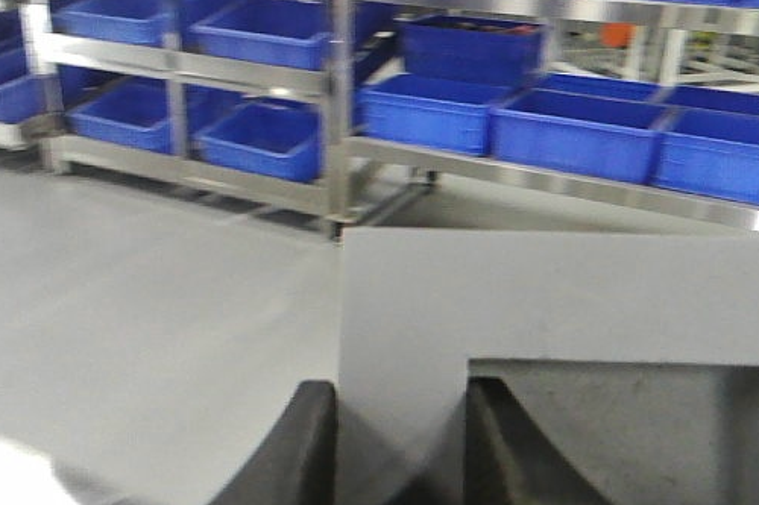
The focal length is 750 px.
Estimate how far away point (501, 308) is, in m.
0.117
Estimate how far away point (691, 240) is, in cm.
11.7
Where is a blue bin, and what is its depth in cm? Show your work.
Location: (574, 134)
Opposite edges: (494, 119), (657, 146)
Size in the image = sqrt((657 - 494)^2 + (146 - 119)^2) = 165 px
Physical size: about 47.5 cm
Depth = focal length * physical size / size in the image = 750 * 47.5 / 165 = 215.9 cm
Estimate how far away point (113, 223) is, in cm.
268.8
